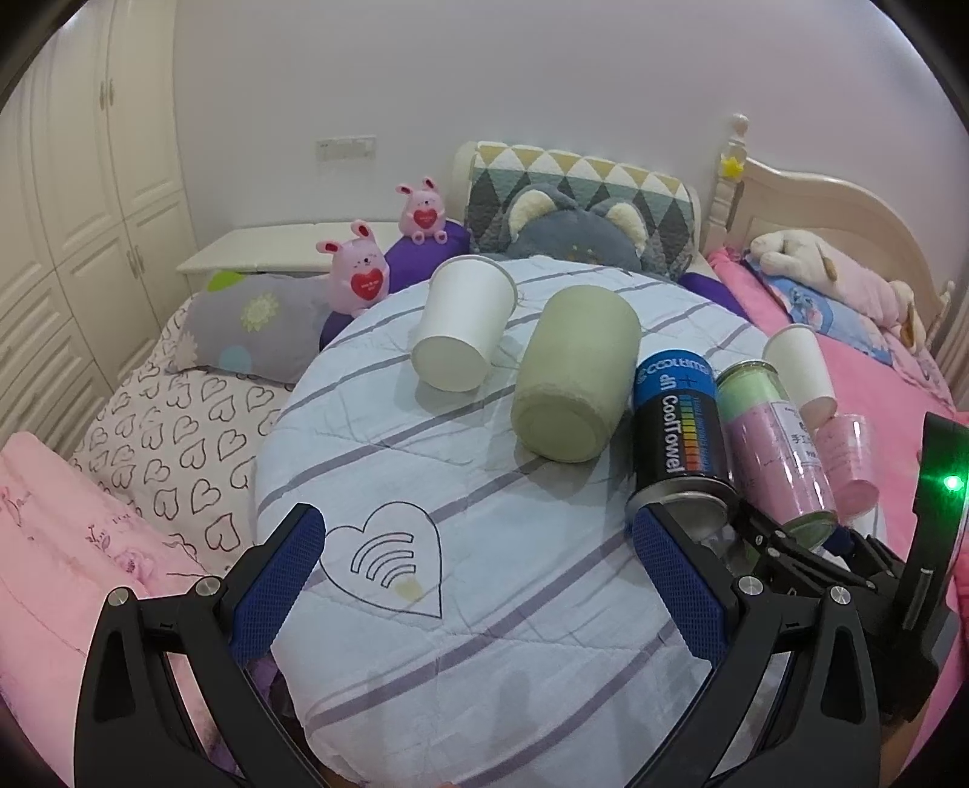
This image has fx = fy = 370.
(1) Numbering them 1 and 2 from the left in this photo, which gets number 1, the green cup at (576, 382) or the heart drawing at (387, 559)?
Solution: The heart drawing
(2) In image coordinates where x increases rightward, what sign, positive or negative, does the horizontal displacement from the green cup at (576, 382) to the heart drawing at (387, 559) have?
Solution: Negative
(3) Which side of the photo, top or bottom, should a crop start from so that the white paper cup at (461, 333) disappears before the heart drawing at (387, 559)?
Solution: Top
